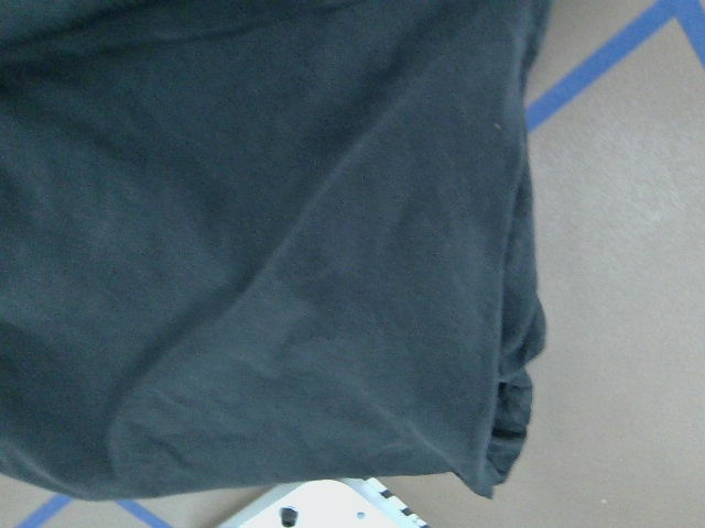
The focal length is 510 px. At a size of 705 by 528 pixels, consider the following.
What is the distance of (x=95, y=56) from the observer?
0.210 m

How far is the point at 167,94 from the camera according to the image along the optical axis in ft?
0.702

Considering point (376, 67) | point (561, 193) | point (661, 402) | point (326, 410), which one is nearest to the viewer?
point (376, 67)

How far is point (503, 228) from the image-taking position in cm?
23.2

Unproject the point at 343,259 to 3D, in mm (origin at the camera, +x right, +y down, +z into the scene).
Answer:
(-5, -2, 234)

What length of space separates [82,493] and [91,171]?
0.178 m

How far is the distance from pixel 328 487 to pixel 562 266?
0.607 ft

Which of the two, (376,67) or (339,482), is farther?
(339,482)

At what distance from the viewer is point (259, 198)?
0.228 meters

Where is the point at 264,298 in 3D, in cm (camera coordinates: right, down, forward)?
(-4.1, 1.7, 23.6)

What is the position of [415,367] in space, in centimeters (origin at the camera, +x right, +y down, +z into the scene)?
(3.0, 5.1, 24.6)

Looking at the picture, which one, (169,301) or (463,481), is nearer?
(169,301)

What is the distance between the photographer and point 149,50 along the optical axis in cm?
20.8

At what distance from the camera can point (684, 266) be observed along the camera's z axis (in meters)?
0.253

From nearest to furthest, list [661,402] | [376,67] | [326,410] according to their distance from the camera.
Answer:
[376,67] → [326,410] → [661,402]

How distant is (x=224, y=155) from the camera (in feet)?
0.732

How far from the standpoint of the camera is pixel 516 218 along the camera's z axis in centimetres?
23.7

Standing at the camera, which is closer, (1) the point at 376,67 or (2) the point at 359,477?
(1) the point at 376,67

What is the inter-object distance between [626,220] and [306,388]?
17.6 cm

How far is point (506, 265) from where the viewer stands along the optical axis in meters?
0.243

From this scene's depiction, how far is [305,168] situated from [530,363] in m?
0.160

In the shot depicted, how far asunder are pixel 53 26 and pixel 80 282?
0.112 meters

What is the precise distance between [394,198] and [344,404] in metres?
0.109
